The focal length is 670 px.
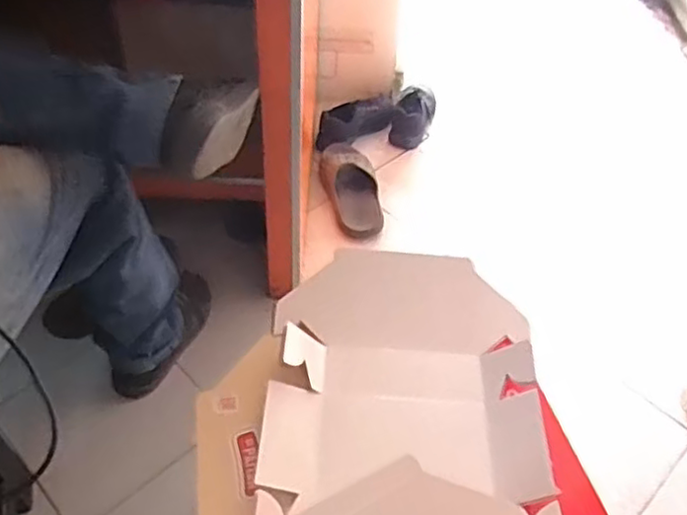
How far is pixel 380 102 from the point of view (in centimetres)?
154.1

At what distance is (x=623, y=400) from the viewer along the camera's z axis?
4.076ft

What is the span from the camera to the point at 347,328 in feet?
2.347

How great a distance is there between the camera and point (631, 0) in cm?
183.5

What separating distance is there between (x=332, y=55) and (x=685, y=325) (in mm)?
951

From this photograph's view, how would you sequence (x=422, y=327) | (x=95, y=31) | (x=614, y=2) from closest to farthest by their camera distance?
(x=422, y=327) → (x=95, y=31) → (x=614, y=2)

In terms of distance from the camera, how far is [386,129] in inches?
61.38

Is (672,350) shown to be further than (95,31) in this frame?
Yes

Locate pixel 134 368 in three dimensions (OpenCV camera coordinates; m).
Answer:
(-0.331, 0.176, 1.070)

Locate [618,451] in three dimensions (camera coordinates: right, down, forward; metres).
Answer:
(0.470, 0.332, 1.155)

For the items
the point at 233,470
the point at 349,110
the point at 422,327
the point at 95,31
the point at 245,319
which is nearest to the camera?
the point at 233,470

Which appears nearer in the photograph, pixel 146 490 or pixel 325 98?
pixel 146 490

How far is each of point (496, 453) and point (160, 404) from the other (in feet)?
2.133

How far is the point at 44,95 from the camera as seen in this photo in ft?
2.365

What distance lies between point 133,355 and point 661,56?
153.0cm

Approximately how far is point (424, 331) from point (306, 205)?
2.462 feet

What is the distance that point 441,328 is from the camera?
0.726 metres

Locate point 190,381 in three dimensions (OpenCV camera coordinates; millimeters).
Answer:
(-258, 209, 1140)

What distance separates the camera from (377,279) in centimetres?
74.5

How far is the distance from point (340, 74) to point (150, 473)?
3.105 feet

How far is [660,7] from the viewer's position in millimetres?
1840

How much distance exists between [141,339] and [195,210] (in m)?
0.246
